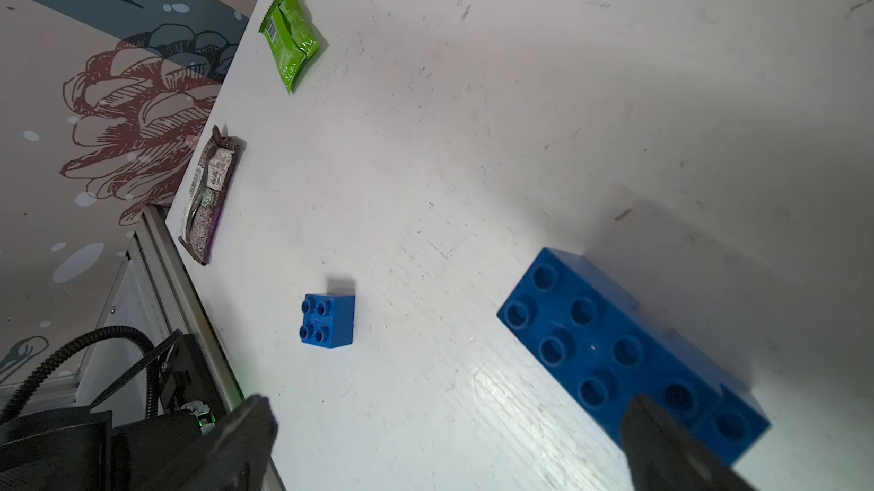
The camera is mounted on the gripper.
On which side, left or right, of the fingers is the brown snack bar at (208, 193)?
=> Left
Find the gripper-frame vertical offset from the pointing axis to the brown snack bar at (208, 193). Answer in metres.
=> 0.061m down
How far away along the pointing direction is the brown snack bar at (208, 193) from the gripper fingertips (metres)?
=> Approximately 0.267m
